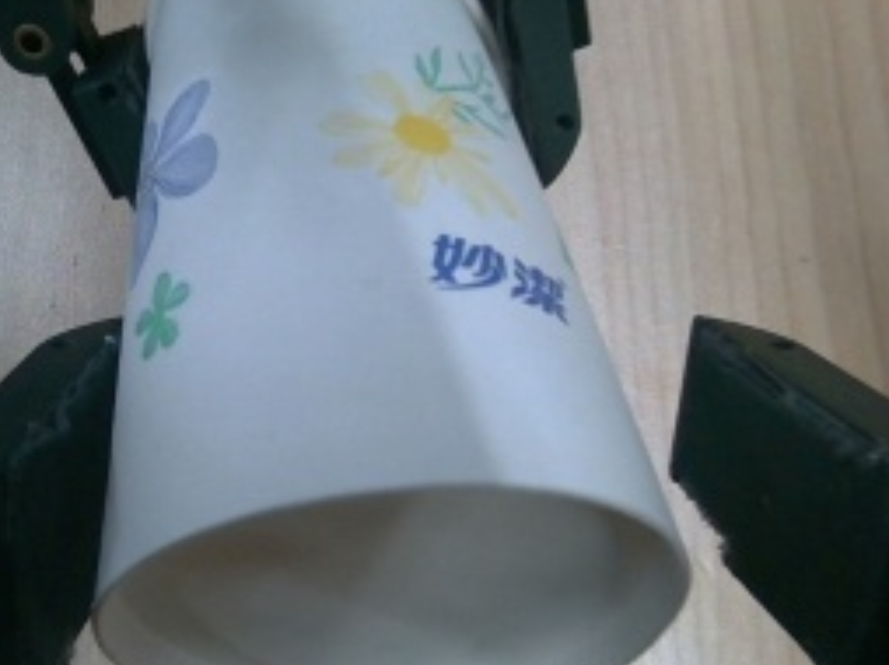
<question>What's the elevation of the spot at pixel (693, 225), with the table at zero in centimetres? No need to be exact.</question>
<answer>0</answer>
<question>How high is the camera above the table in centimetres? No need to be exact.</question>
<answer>18</answer>
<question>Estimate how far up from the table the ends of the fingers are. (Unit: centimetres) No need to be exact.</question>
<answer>7</answer>
